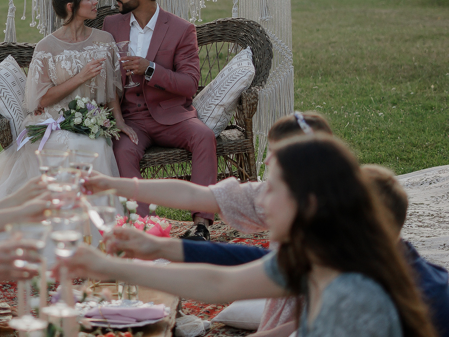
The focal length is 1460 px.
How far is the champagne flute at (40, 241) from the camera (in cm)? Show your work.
Opposite edges: (26, 222), (44, 306)
True size ≈ 17.2 cm
Apparent size = sqrt((44 - 26)^2 + (306 - 222)^2) = 86 px
Depth = focal length * true size / apparent size = 1460 * 17.2 / 86 = 292.0 cm
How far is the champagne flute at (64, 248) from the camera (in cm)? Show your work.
Opposite edges: (69, 209), (63, 303)
True size ≈ 19.4 cm
Apparent size = sqrt((69 - 63)^2 + (303 - 209)^2) = 94 px
Depth = focal length * true size / apparent size = 1460 * 19.4 / 94 = 301.3 cm
